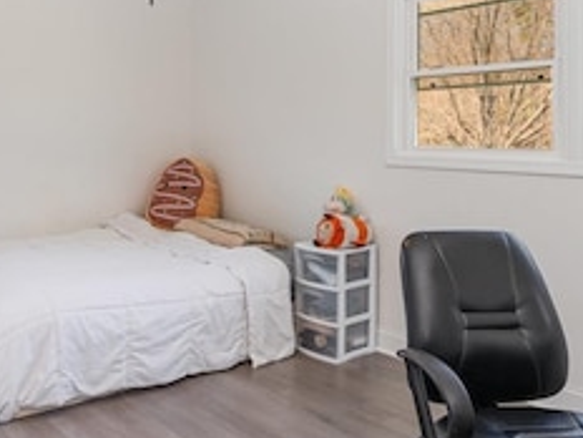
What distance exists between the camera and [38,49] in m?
4.32

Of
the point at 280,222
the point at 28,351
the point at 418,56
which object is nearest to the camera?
the point at 28,351

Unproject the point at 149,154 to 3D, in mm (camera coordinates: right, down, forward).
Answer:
(-1144, -517, 5057)

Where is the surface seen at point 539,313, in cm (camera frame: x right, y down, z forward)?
(70, 26, 218)

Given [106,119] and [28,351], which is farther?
[106,119]

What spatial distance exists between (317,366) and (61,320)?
1.51 m

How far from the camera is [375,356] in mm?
4079

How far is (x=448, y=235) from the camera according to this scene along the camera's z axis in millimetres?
2198

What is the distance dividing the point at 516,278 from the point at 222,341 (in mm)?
1812

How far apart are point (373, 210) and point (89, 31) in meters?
2.41

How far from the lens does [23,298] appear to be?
2.95 metres

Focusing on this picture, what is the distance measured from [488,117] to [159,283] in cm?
196

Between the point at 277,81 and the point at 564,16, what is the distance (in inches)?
72.8

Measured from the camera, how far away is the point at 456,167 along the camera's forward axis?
12.2 feet

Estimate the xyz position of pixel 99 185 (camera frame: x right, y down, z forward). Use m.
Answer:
(-1.47, -0.26, 4.78)

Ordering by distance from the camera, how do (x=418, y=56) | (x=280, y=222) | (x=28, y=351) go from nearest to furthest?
(x=28, y=351), (x=418, y=56), (x=280, y=222)

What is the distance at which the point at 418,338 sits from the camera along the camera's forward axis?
82.0 inches

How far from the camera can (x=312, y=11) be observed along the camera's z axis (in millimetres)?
4255

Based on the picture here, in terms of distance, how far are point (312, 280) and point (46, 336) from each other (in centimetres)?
162

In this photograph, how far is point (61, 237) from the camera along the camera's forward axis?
13.9 feet

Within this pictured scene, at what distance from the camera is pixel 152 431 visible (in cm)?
291

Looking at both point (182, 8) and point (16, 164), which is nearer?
point (16, 164)

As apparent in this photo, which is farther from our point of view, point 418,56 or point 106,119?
point 106,119
